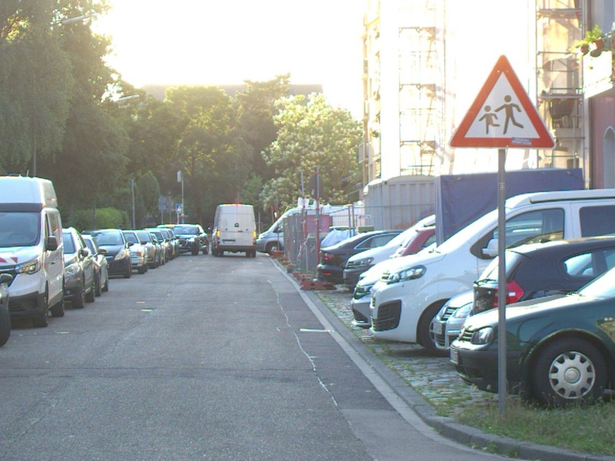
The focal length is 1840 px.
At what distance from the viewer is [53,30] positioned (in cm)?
6265

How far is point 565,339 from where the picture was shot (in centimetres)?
1495

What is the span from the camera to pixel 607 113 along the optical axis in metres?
44.1

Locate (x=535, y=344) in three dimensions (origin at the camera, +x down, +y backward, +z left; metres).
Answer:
(0.93, -15.07, -1.87)

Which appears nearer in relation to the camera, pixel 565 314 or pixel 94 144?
pixel 565 314

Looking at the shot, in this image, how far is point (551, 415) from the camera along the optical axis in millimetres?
14609

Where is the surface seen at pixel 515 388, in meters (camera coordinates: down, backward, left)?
(1.29, -15.12, -1.70)

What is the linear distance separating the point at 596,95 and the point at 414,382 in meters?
25.1

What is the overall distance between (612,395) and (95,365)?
7313mm

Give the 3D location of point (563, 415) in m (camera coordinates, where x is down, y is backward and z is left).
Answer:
(1.44, -14.42, -2.01)

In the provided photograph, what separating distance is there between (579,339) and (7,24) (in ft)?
149

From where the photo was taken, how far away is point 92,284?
34.8 m

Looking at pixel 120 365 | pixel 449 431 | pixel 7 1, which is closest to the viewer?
pixel 449 431

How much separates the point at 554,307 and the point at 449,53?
49872mm

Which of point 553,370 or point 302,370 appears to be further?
point 302,370

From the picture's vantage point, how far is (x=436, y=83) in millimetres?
65163

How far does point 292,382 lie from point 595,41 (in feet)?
84.8

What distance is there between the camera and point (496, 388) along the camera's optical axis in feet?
50.7

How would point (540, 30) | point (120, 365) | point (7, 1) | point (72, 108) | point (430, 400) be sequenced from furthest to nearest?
point (72, 108)
point (7, 1)
point (540, 30)
point (120, 365)
point (430, 400)

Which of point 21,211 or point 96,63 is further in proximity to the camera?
point 96,63

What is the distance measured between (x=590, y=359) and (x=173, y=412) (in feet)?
11.5

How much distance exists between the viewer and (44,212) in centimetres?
2957

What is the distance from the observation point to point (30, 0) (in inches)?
2417
